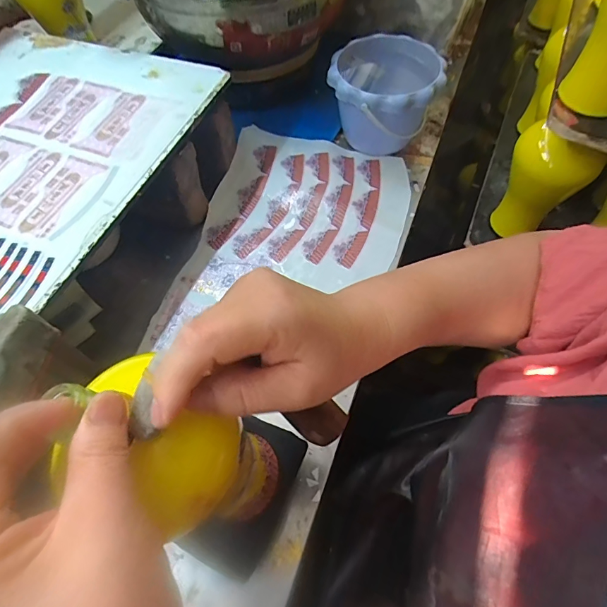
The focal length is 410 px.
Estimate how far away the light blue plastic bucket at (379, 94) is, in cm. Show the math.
Endpoints: (381, 33), (381, 156)
Actual span ≈ 18.0 cm
Span in the image = 156 - 33 = 123 px
Distance = focal length * actual span / span in the image = 410 * 18.0 / 123 = 60.0 cm
